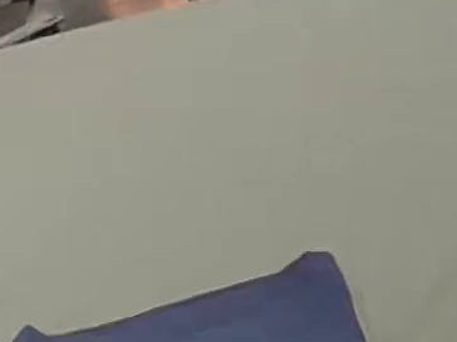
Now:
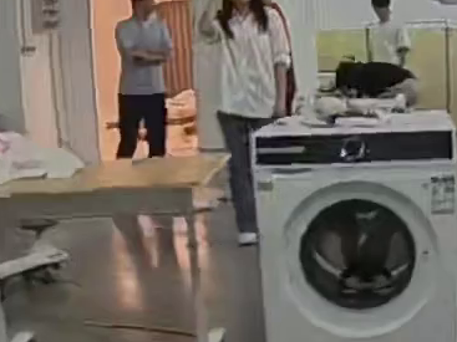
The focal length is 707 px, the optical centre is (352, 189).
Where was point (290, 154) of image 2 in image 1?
out of view
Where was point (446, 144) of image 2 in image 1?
out of view
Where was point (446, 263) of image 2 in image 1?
out of view
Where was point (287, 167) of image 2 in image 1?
out of view
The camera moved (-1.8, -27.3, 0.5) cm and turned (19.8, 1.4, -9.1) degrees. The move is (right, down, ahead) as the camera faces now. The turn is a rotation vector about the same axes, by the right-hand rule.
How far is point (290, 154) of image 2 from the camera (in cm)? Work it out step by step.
Match in image 1: out of view, so can't triangulate
Depth by eye ≈ 205.2 cm
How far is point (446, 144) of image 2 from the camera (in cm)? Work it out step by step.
Match in image 1: out of view, so can't triangulate
Depth by eye ≈ 202.1 cm
